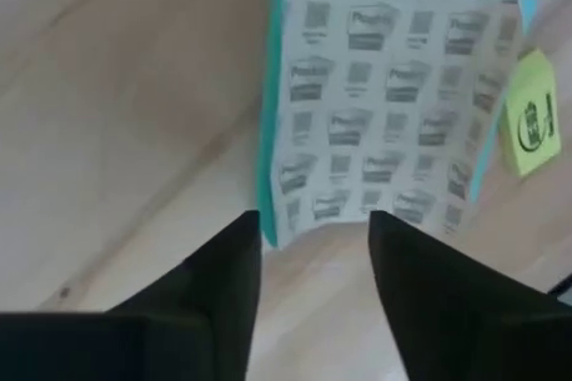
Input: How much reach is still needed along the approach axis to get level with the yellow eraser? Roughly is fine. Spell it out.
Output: forty-six millimetres
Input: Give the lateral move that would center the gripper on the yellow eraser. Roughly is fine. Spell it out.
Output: eighty-one millimetres right
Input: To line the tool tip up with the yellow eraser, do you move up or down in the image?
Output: up
